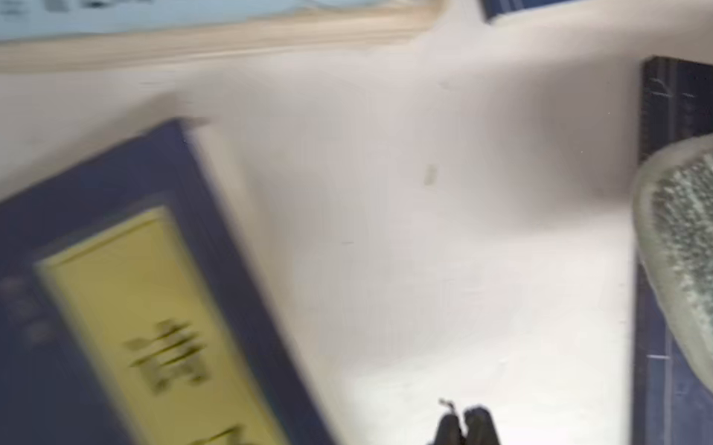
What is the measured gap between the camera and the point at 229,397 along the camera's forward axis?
0.551 ft

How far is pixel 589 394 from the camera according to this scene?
184 mm

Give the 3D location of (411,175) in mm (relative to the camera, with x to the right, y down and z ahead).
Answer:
(21, -16, 178)

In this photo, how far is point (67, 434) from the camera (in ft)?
0.53

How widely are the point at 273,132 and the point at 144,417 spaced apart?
0.279ft

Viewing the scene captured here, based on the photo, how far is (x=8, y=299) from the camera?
0.529 feet

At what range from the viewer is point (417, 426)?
179mm

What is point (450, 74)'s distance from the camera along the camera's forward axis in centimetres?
18.0

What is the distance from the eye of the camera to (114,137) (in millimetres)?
168

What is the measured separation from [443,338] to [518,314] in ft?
0.10

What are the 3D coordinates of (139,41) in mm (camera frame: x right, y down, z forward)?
(-63, -52, 162)

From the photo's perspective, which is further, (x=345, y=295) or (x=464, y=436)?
(x=345, y=295)

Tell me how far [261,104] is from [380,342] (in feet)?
0.28

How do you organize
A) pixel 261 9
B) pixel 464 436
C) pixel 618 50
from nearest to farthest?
pixel 464 436, pixel 261 9, pixel 618 50

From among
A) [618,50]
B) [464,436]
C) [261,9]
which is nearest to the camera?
[464,436]

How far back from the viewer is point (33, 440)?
16.2cm

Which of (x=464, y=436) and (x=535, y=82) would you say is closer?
(x=464, y=436)

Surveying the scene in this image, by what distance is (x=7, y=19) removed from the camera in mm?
160

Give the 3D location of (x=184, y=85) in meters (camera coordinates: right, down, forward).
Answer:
(-0.053, -0.042, 0.170)

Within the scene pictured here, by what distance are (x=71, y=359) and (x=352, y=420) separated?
0.08 meters

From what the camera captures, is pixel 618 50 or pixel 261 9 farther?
pixel 618 50

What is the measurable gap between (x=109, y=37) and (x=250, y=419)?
0.12 metres

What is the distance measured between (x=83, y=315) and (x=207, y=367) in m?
0.04
